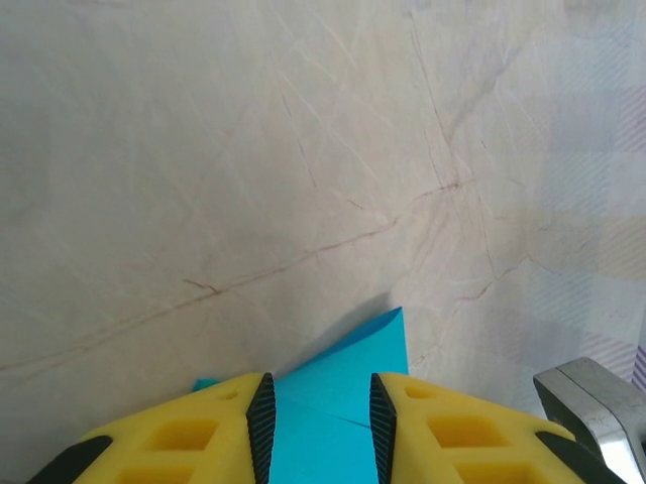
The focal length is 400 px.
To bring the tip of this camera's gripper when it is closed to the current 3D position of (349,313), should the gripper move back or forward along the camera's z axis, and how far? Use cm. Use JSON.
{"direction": "forward", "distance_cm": 1.9}

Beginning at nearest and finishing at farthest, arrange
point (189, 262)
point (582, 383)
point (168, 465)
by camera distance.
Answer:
point (168, 465) → point (189, 262) → point (582, 383)

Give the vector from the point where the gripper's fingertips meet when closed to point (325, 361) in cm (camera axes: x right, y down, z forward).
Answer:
(0.1, -0.5, 1.0)

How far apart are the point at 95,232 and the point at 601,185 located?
0.309m

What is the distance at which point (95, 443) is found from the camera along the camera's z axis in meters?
0.061

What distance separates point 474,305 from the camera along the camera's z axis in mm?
165

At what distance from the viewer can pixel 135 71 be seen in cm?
6.6

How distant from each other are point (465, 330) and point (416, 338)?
3.6cm

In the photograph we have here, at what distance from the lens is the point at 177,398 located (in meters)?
0.077

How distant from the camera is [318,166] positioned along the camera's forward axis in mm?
96

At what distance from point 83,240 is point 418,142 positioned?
3.74 inches

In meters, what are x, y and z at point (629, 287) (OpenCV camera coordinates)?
(0.313, 0.045, 0.393)

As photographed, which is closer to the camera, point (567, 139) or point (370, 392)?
point (370, 392)

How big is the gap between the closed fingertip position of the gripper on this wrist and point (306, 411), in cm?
1.1

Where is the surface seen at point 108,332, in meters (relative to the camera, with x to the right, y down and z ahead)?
(-0.037, 0.016, 0.069)

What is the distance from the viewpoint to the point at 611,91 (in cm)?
25.1

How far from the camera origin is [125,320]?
0.071 m

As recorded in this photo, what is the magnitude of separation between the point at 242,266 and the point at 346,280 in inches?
1.33

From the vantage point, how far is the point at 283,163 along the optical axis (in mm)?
89

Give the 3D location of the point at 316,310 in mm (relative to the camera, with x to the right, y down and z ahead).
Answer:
(0, 17, 103)

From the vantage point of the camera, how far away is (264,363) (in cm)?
9.4

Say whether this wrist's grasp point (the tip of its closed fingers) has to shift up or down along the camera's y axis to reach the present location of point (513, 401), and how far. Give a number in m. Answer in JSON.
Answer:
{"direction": "down", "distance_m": 0.051}

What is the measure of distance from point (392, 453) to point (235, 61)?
0.263ft

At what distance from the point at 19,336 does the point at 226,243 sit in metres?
0.038

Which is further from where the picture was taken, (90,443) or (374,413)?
(374,413)

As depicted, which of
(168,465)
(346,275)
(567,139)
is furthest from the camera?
(567,139)

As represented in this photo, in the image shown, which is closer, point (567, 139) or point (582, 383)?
point (582, 383)
